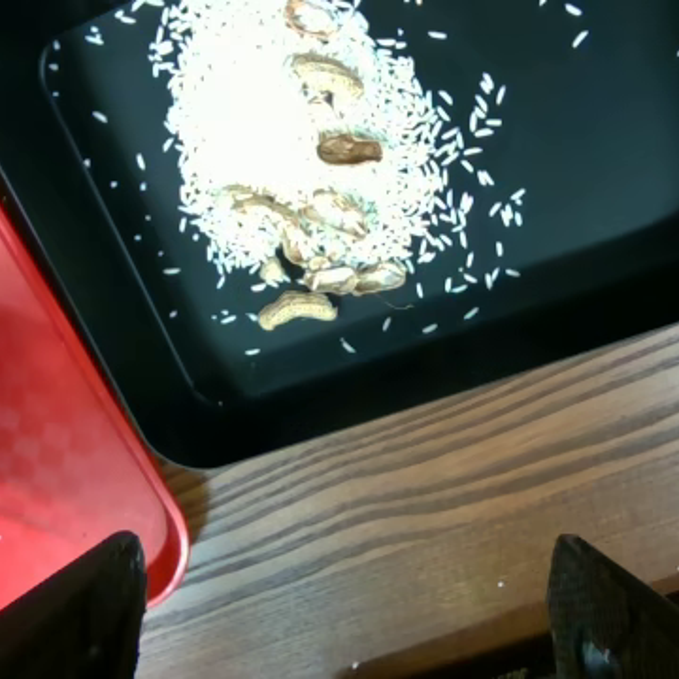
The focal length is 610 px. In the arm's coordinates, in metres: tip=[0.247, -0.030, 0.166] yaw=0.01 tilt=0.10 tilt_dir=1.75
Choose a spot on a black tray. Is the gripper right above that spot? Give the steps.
Black tray: at (676, 157)
Going straight down, the gripper lands at: (354, 291)
Error right in the image ≈ 0.123 m
Error up in the image ≈ 0.055 m
Image right, in the arm's axes = (cos(yaw), sin(yaw)) = (cos(0.01), sin(0.01)) = (1.000, 0.010)
Image up, in the arm's axes = (-sin(yaw), cos(yaw)) = (-0.010, 1.000)
Move = error right * image right + error up * image up = 0.123 * (1.000, 0.010) + 0.055 * (-0.010, 1.000) = (0.122, 0.056) m
New position = tip + move = (0.247, -0.030) + (0.122, 0.056) = (0.369, 0.026) m
Length of the move = sqrt(0.122^2 + 0.056^2) = 0.134 m
Lined up (within 0.02 m)? 0.134 >= 0.02, so no
